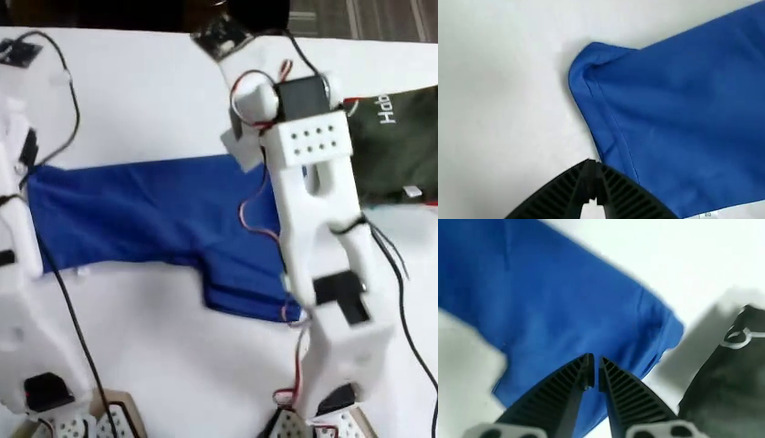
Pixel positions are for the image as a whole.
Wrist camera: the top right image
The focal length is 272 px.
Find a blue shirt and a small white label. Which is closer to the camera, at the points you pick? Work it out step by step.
Blue shirt: pixel (701, 124), depth ≈ 20.5 cm
Small white label: pixel (707, 214), depth ≈ 22.6 cm
Depths: 20.5 < 22.6
Closer: blue shirt
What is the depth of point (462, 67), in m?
0.208
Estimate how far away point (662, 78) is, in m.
0.197
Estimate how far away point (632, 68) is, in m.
0.197
